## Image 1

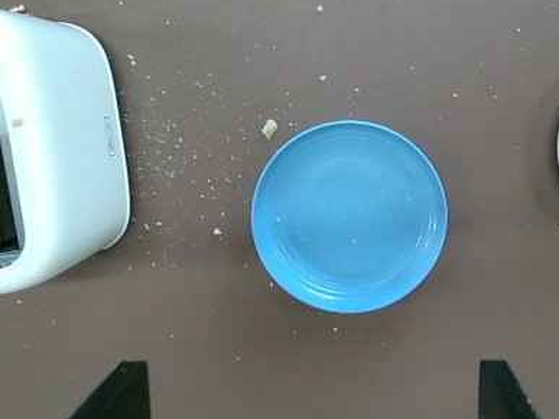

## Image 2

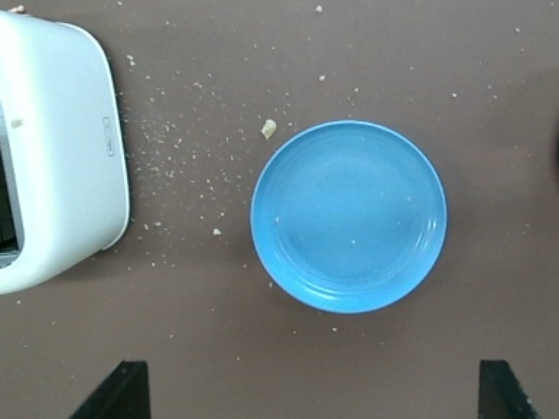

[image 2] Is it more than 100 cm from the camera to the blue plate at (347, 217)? No.
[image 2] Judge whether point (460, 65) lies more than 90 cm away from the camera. No.
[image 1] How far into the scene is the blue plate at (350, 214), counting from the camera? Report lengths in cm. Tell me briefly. Approximately 58.3 cm.
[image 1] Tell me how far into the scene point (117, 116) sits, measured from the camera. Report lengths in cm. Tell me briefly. 57.9 cm.
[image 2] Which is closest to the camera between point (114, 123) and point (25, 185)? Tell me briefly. Should be point (25, 185).
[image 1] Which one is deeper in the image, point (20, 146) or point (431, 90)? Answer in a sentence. The more distant is point (431, 90).
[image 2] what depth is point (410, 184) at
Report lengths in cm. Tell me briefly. 56.4 cm or so.
